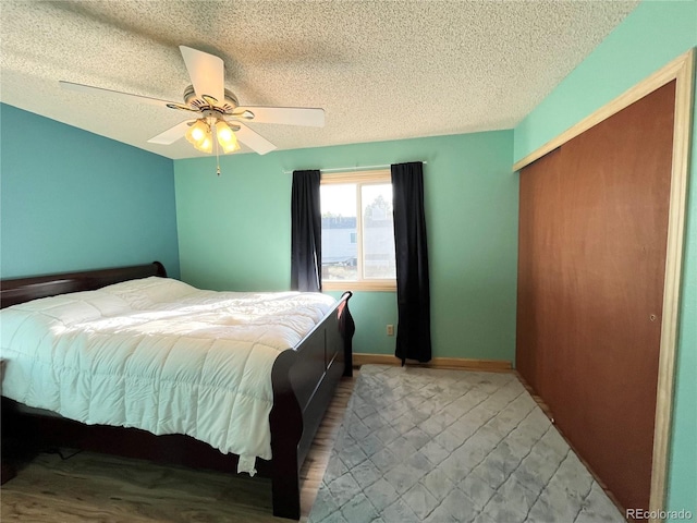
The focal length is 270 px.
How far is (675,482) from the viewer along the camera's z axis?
107 cm

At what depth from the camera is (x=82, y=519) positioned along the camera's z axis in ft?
4.47

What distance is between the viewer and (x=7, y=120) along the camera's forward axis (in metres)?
1.96

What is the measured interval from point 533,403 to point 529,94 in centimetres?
245

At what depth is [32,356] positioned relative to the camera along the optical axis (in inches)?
61.4

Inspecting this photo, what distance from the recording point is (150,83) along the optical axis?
1772mm

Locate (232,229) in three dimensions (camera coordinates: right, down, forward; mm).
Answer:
(-1436, -398, 3322)

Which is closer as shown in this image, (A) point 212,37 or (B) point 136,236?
(A) point 212,37

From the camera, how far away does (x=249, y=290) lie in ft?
11.0

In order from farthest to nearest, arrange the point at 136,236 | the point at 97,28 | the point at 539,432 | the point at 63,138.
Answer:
the point at 136,236
the point at 63,138
the point at 539,432
the point at 97,28

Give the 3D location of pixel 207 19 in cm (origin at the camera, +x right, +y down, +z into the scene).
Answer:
(-66, -114, 126)

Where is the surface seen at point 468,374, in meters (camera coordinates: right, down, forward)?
(1.23, 1.15, 2.74)

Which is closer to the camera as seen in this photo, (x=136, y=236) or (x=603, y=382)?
(x=603, y=382)

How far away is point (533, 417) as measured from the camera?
6.75ft

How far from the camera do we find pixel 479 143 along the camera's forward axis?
2.74 m

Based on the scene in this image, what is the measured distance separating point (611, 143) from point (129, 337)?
2.87 meters

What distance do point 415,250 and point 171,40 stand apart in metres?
2.42

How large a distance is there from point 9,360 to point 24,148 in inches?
62.3

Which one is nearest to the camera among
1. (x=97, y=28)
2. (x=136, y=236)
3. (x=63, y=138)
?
(x=97, y=28)

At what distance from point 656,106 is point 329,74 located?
165 centimetres

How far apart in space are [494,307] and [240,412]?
2567mm

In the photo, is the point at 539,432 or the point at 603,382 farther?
the point at 539,432

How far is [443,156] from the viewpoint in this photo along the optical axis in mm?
2814
